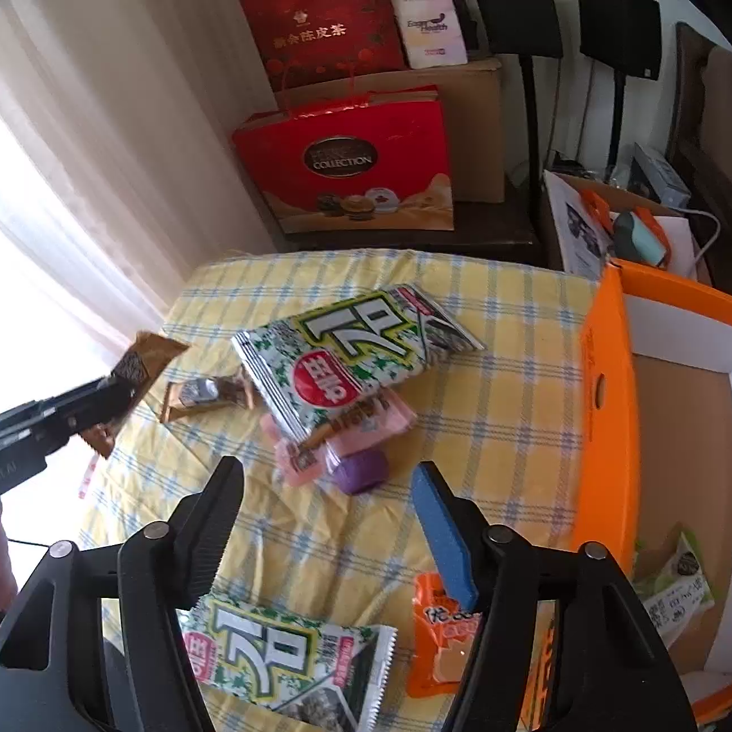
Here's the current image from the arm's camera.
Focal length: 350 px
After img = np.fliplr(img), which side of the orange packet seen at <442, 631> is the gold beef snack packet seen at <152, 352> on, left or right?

right

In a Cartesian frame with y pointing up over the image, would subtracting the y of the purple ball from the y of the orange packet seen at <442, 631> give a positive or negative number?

negative

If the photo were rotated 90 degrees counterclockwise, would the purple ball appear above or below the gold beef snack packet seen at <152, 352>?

above

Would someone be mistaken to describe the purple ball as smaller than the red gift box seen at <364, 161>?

no

